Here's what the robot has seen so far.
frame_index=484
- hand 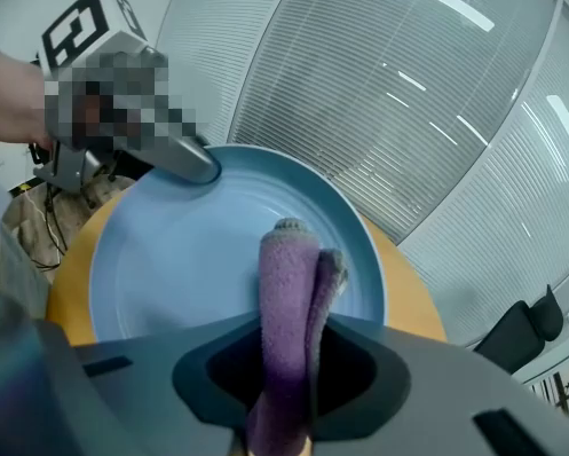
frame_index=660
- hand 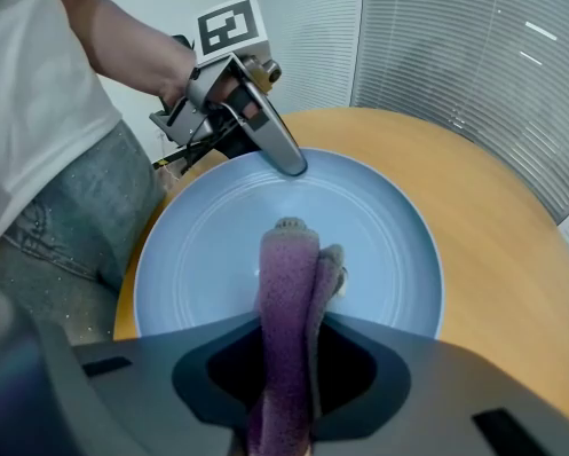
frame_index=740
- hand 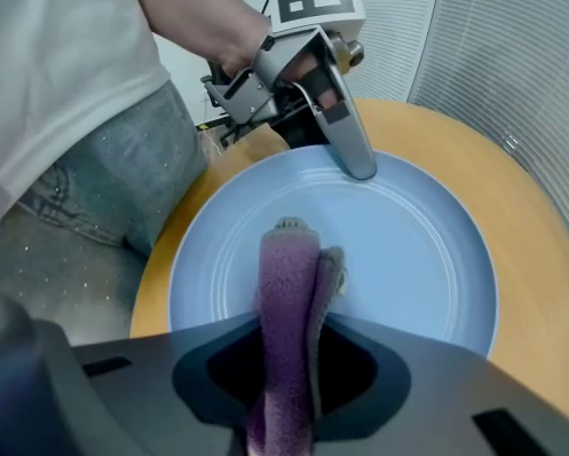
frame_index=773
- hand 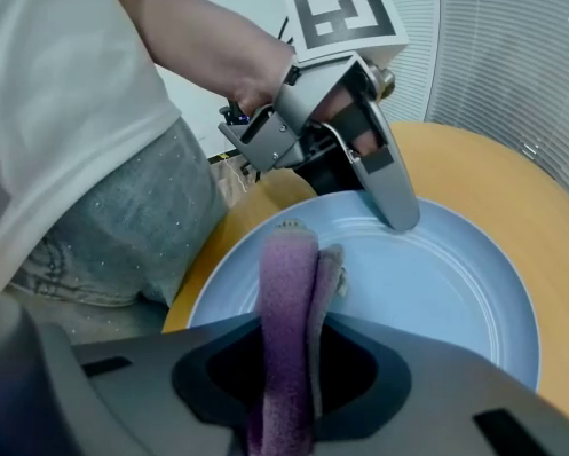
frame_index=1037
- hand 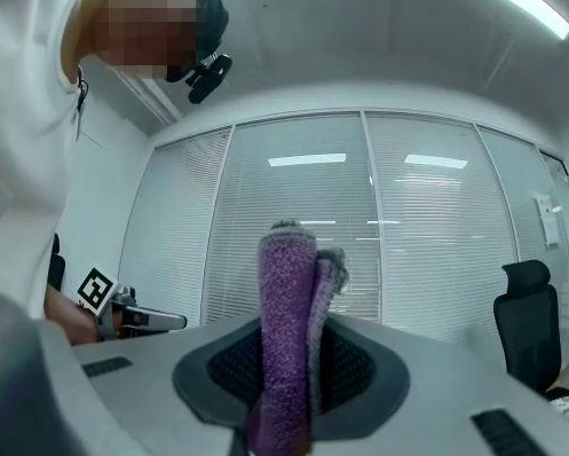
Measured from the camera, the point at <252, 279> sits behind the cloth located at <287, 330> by 919 mm.
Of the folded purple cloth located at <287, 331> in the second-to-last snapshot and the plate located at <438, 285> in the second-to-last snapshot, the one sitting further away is the plate.
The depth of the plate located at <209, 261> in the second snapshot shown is 158 mm.
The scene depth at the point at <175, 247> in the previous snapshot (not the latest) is 129 mm.
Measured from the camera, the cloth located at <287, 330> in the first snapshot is 72 mm away.
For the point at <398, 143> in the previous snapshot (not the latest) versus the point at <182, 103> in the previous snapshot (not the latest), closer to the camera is the point at <398, 143> in the previous snapshot (not the latest).
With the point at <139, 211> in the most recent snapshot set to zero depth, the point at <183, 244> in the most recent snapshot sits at -243 mm.
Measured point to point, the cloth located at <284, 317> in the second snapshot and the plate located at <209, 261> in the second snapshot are 110 mm apart.
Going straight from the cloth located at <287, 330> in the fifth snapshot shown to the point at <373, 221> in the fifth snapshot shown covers 974 mm.
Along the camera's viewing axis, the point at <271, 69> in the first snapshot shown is 643 mm out.
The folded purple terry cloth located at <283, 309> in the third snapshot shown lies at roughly 75 mm from the camera.
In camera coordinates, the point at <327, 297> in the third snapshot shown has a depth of 75 mm.
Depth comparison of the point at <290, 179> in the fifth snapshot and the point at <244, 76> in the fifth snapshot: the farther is the point at <244, 76> in the fifth snapshot.
